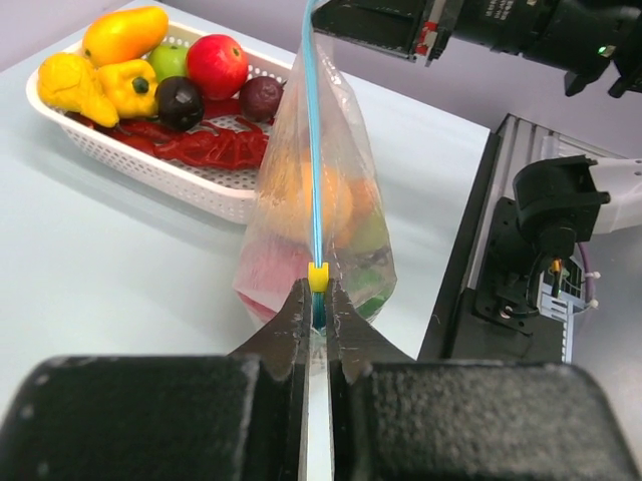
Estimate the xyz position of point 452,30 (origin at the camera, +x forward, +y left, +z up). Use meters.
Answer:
(0.247, -0.082, 0.135)

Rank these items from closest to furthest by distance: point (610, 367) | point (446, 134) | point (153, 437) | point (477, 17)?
point (153, 437) < point (477, 17) < point (610, 367) < point (446, 134)

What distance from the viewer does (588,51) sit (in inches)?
10.28

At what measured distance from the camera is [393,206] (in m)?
0.523

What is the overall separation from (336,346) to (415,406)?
56 mm

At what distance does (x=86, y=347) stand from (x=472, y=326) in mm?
396

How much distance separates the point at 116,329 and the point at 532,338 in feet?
1.437

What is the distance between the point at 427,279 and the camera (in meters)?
0.464

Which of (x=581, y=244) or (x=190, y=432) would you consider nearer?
(x=190, y=432)

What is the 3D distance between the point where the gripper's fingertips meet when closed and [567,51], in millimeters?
250

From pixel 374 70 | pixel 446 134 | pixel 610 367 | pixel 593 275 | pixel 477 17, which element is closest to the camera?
pixel 477 17

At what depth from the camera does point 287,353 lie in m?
0.081

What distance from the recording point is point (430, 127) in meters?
0.633

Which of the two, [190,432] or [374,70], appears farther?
[374,70]

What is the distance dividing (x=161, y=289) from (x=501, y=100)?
0.615m

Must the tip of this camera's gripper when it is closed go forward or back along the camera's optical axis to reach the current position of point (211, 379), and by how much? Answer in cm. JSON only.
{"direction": "back", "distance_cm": 11.6}

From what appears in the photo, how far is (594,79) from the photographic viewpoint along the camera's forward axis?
275 mm

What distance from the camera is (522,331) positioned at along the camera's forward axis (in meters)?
0.430

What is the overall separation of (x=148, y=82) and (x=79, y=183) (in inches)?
6.15

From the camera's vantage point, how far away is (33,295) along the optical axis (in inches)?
15.43

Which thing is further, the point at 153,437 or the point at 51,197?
the point at 51,197

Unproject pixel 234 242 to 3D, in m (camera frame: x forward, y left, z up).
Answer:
(0.459, 0.106, 0.002)

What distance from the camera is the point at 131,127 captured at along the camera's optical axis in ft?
1.641

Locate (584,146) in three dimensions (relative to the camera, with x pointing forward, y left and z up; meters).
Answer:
(0.652, -0.437, 0.162)

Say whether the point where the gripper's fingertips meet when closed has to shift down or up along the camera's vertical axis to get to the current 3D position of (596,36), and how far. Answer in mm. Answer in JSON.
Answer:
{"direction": "up", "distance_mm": 153}

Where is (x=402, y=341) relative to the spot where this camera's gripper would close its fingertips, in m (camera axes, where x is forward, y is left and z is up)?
(0.266, -0.085, -0.086)

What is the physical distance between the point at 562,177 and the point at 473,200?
0.579 ft
